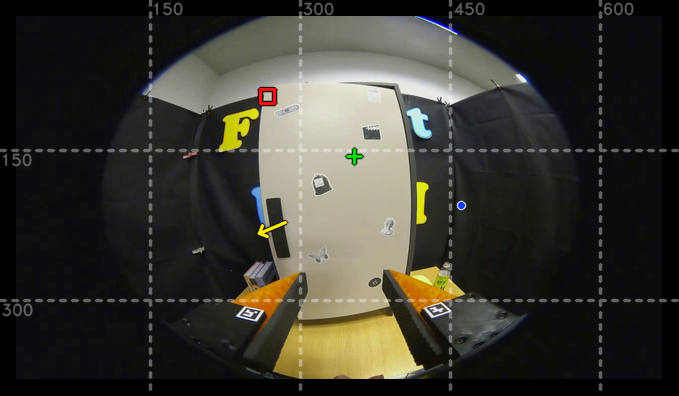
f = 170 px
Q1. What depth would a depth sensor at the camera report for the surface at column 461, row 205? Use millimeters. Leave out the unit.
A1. 884

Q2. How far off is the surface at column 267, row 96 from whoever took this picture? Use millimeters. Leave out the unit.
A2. 282

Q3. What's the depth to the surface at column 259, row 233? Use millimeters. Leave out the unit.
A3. 923

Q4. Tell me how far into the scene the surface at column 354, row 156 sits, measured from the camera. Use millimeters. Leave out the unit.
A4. 349

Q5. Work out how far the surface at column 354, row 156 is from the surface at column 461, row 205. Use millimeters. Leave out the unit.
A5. 924

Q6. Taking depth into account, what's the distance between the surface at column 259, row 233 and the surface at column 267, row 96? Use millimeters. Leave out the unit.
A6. 882

